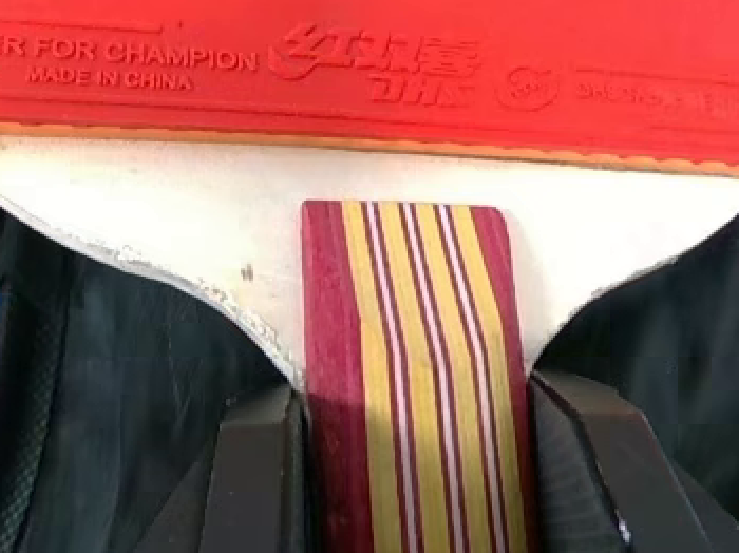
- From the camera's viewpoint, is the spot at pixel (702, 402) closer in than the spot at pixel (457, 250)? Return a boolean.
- False
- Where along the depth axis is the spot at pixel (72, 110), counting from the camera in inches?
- 3.7 inches
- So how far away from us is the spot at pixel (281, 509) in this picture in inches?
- 2.6 inches
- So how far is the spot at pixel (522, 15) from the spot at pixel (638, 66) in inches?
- 0.7 inches
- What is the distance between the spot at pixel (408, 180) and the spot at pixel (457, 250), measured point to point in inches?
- 0.5 inches
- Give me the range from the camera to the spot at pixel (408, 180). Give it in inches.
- 4.1 inches
